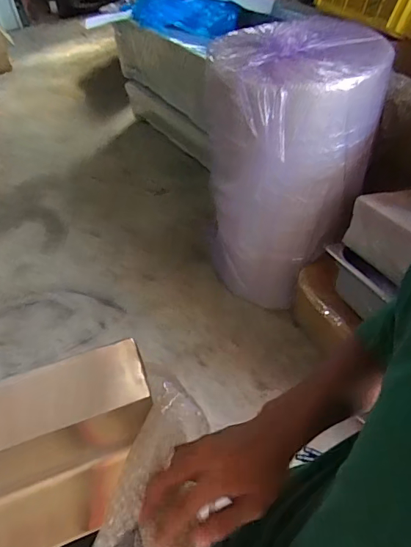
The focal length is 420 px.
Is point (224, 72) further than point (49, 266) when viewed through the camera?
No

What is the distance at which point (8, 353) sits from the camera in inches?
70.35

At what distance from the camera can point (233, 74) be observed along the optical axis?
1192 mm

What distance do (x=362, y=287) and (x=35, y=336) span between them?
52.37 inches

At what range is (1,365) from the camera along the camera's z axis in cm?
176.3

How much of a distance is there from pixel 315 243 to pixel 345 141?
42.0cm

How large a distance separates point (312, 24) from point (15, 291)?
1.68 meters

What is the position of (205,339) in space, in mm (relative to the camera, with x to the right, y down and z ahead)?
(2, 279, 1775)

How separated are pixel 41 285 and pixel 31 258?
212 millimetres

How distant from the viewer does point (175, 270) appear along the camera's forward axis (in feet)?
6.85

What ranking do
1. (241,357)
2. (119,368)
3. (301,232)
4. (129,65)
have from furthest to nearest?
(129,65) > (241,357) > (301,232) > (119,368)

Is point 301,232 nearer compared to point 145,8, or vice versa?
point 301,232

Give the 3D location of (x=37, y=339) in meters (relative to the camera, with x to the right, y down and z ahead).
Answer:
(-0.711, 0.279, 1.796)

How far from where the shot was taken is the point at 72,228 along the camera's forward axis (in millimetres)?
2286

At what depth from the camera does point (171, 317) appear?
1.85m

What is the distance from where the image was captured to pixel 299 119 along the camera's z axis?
3.896 feet

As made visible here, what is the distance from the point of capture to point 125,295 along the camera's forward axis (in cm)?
190.8

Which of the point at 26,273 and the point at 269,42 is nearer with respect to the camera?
the point at 269,42

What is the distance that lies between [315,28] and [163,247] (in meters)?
1.19

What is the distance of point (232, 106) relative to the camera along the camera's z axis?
3.880ft

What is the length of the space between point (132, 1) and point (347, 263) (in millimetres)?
2012

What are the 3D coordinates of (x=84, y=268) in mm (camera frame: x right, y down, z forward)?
(-594, -23, 2071)

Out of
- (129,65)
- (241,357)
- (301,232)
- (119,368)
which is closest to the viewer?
(119,368)
